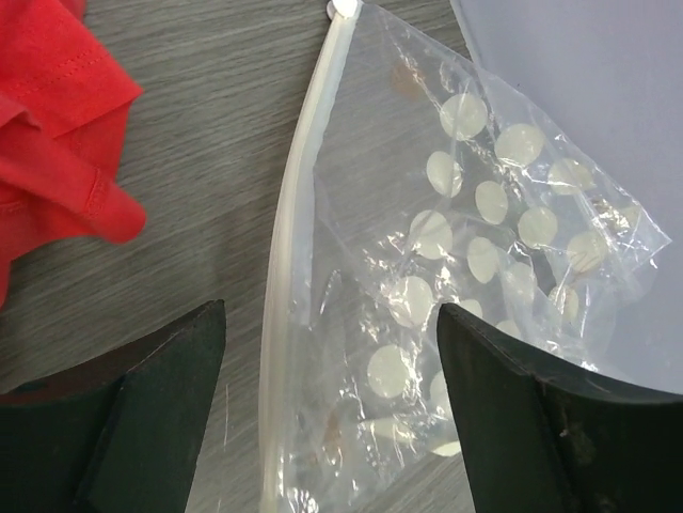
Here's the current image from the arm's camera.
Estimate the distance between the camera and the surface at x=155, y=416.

0.092 m

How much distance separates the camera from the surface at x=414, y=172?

0.254 m

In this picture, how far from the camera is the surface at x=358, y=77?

0.241 m

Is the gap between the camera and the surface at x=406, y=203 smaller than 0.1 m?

nope

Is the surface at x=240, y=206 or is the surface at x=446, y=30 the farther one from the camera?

the surface at x=446, y=30

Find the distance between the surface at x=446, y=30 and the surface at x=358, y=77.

0.081 m

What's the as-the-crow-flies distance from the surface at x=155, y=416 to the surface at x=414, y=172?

0.204 m

